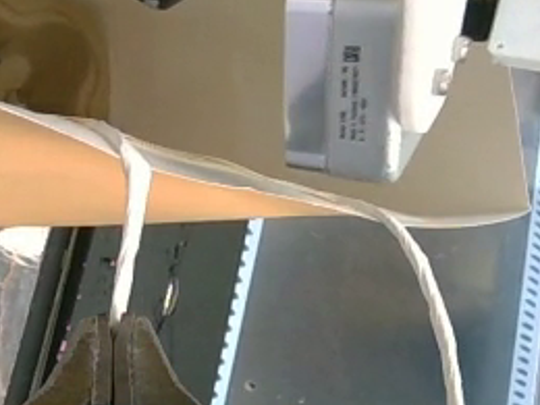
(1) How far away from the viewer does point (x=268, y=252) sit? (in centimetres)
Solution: 56.1 cm
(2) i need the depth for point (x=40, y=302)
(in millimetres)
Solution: 431 mm
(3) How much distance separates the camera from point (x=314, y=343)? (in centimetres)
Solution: 58.6 cm
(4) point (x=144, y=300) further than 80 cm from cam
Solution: Nope
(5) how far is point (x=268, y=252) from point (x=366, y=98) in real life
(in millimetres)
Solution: 403 mm
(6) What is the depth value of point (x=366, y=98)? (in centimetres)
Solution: 16.2 cm
